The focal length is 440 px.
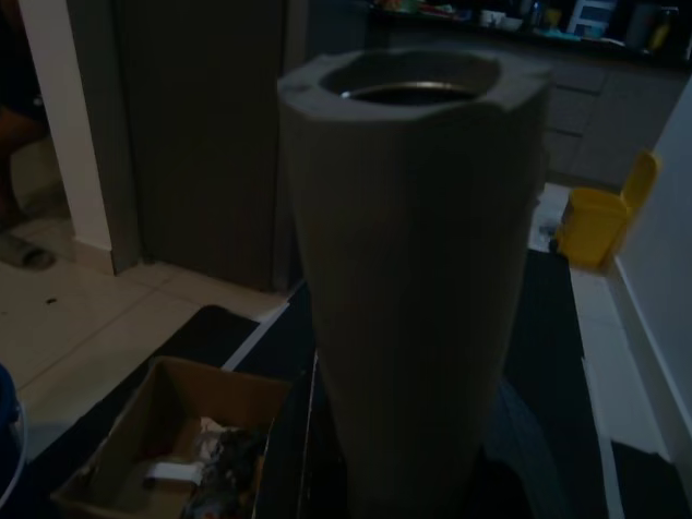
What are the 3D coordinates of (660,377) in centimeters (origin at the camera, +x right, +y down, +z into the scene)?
(81.4, 30.6, 113.7)

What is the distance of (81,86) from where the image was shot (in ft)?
3.488

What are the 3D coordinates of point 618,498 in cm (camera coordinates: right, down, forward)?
(56.0, 49.3, 90.9)

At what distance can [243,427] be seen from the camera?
927 millimetres

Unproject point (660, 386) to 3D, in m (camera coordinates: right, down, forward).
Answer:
(0.805, 0.325, 1.125)

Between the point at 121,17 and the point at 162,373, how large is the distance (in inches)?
33.80

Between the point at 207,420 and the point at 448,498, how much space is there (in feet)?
3.119

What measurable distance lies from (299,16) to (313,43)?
2.72 inches

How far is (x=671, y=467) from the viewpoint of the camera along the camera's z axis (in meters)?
0.988

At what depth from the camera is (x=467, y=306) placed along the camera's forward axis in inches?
2.57

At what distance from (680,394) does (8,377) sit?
1.371m

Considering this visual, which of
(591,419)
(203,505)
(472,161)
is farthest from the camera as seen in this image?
(591,419)

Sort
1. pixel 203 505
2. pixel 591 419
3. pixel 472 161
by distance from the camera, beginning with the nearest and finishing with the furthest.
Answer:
pixel 472 161
pixel 203 505
pixel 591 419

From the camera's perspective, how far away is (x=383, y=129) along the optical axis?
5.0 cm

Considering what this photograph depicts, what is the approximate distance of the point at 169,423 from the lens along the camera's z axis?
3.009ft

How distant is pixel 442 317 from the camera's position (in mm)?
64

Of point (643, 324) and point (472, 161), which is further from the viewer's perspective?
point (643, 324)

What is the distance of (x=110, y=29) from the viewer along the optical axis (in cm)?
107.8

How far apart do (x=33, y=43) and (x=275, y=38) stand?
0.587 metres

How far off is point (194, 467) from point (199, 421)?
0.359ft

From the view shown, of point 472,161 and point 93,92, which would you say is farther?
point 93,92

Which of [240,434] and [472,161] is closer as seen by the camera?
[472,161]

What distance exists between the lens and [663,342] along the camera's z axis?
3.897 ft
